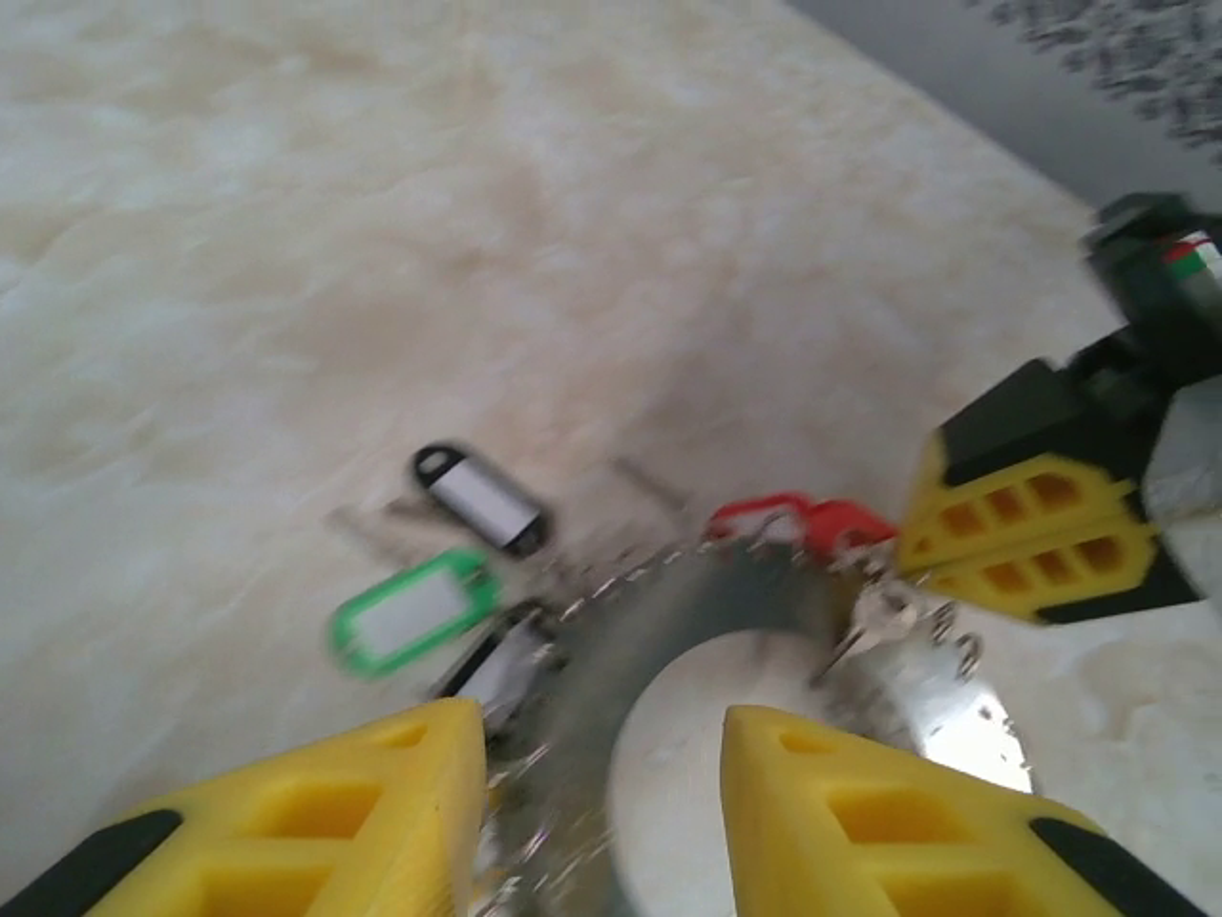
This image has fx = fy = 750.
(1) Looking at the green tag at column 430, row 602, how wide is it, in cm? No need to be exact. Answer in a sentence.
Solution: The true width of the green tag at column 430, row 602 is 2 centimeters.
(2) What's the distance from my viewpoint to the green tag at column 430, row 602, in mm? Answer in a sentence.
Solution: Relative to the camera, the green tag at column 430, row 602 sits at a depth of 208 millimeters.
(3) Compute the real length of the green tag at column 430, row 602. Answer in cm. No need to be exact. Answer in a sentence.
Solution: The longest visible dimension of the green tag at column 430, row 602 is 5 centimeters.
